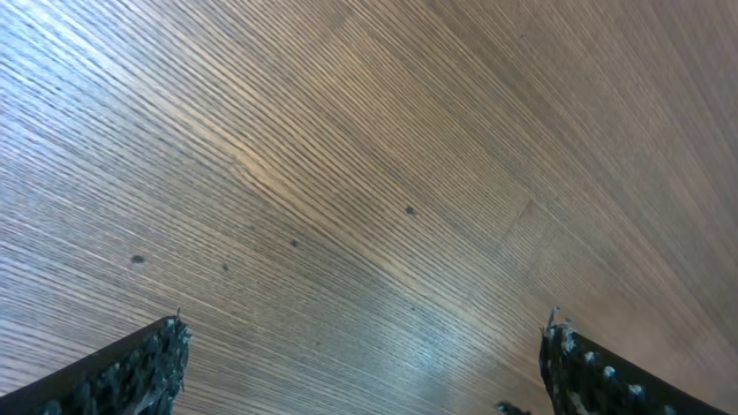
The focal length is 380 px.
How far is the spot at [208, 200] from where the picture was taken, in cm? 16.9cm
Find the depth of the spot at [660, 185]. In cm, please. 31.4cm
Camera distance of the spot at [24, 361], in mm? 147mm
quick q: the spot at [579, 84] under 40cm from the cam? yes
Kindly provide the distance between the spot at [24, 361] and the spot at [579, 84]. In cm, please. 34.0cm
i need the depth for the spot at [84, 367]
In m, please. 0.066m
